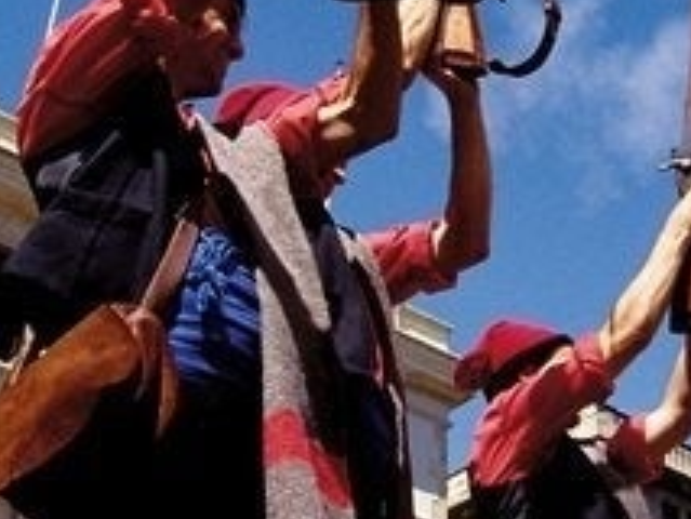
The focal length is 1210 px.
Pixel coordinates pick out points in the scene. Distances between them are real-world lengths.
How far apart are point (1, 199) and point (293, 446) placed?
552 inches

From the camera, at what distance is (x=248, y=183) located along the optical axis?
7.70 ft

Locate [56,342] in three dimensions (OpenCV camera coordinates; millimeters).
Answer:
(-440, 126, 1913)

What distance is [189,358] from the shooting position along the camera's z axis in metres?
2.05

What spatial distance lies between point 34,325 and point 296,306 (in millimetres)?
436

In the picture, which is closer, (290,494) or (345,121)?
(290,494)

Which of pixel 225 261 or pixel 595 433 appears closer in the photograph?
pixel 225 261

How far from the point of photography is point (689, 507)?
2293 centimetres

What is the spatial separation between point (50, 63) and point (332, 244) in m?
0.64

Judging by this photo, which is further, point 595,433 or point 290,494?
point 595,433

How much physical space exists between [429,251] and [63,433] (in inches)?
69.6

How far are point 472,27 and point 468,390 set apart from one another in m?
1.76

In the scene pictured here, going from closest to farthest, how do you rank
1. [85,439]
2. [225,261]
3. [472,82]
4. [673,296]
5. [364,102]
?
[85,439] → [225,261] → [364,102] → [472,82] → [673,296]

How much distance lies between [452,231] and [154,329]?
156 centimetres

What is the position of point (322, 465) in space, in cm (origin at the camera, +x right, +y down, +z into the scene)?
(-3, 33, 194)

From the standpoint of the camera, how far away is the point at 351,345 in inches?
85.2

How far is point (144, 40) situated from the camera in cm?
223

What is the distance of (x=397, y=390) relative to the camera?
7.85 ft

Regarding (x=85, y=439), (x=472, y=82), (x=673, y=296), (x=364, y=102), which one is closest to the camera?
(x=85, y=439)

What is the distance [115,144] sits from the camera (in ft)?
7.19

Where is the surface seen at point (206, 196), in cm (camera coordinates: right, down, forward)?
(-25, -12, 228)

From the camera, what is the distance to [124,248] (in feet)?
6.75

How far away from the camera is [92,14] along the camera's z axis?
2.24 meters
